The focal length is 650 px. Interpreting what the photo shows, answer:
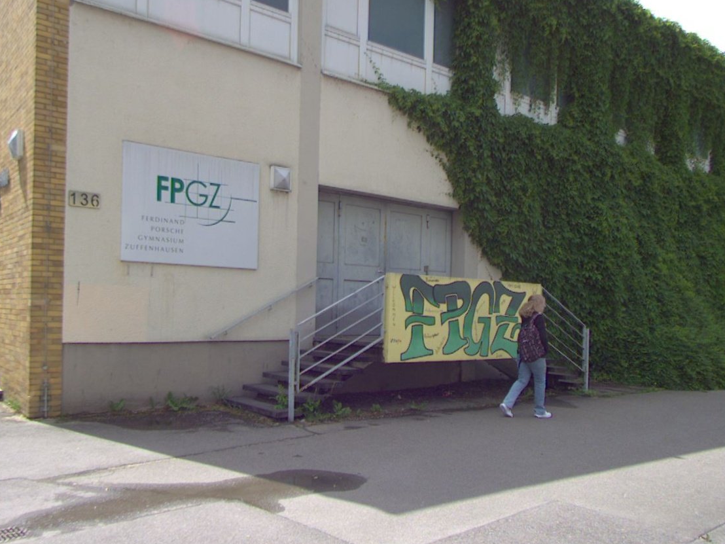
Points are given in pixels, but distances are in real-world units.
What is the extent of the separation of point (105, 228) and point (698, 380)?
12.0 meters

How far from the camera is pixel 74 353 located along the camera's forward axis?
7.47m

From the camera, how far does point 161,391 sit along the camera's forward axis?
8.20 metres

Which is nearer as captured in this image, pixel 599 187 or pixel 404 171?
pixel 404 171

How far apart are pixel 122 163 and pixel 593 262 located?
10.0 metres

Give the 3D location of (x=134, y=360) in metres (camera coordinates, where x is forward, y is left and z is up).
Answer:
(7.96, 2.90, -1.08)

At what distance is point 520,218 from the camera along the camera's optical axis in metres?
12.8

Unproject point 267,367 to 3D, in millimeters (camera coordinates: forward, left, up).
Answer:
(9284, 1389, -1335)

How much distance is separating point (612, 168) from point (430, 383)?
681cm

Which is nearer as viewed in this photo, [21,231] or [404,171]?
[21,231]

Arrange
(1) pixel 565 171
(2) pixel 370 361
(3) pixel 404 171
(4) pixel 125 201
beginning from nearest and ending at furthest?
(4) pixel 125 201, (2) pixel 370 361, (3) pixel 404 171, (1) pixel 565 171

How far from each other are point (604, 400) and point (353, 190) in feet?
17.5

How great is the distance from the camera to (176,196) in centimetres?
834

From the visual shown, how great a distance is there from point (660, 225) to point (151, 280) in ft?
41.0

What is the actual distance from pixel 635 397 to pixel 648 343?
3125 mm

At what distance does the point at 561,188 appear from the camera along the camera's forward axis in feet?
45.1

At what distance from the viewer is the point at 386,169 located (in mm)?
10887

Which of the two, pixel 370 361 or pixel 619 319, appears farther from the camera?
pixel 619 319

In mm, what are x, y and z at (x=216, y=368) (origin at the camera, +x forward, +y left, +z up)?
(8747, 2015, -1283)

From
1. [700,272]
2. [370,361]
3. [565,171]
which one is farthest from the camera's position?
[700,272]

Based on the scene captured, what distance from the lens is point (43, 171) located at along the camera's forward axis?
7293 mm

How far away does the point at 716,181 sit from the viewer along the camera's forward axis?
710 inches

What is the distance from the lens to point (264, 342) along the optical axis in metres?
9.26
